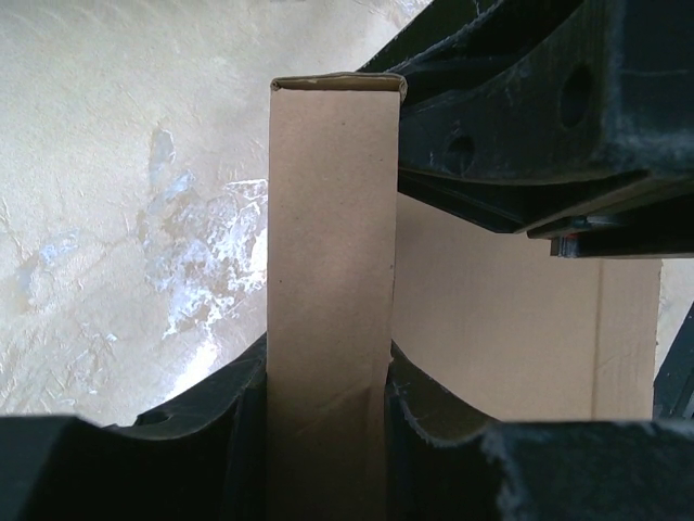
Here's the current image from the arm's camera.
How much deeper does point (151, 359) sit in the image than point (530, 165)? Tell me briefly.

Roughly 6.5 inches.

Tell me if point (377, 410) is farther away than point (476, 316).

Nope.

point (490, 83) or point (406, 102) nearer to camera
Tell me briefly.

Point (490, 83) is nearer.

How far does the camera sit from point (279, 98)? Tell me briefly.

That's 3.7 inches.

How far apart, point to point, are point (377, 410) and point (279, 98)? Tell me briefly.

Close to 2.8 inches.

